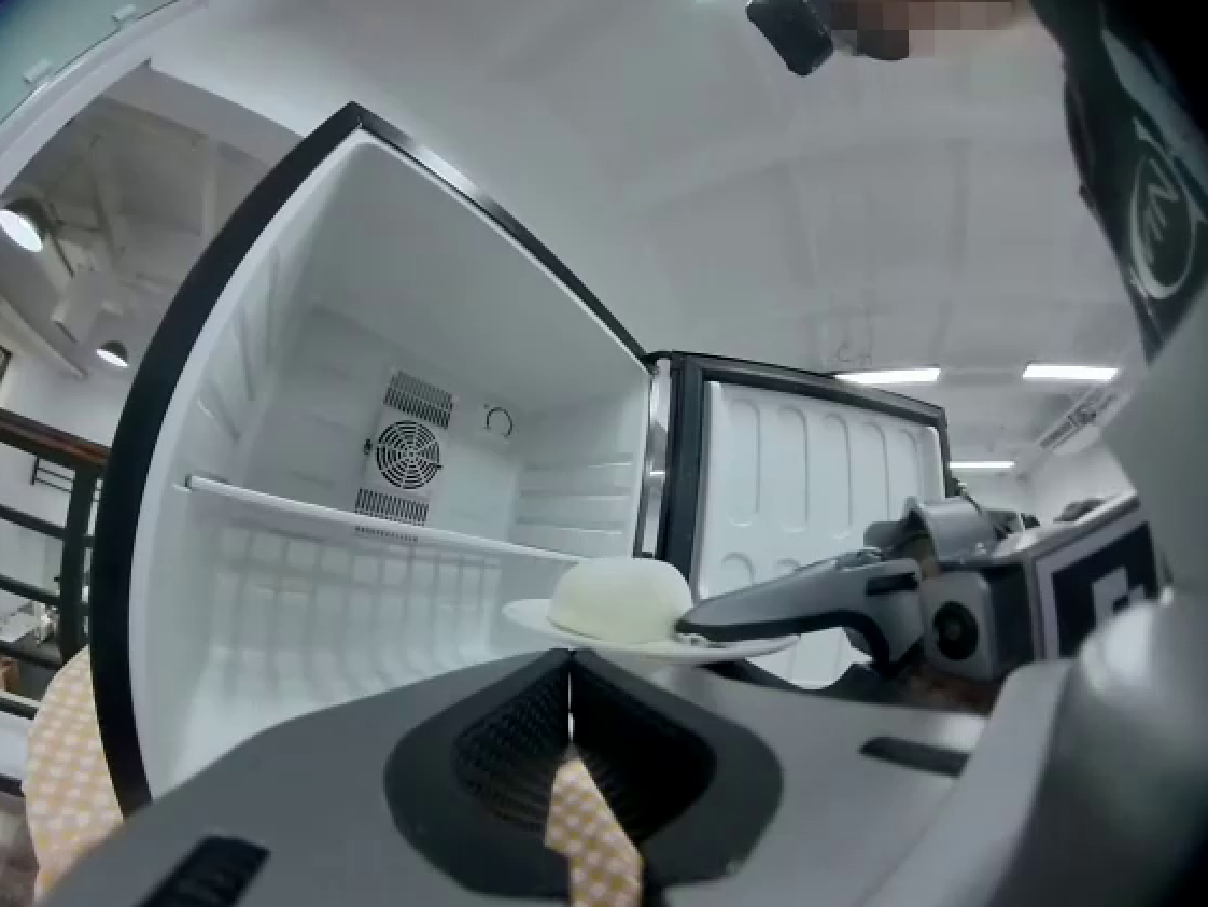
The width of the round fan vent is 76 millimetres.
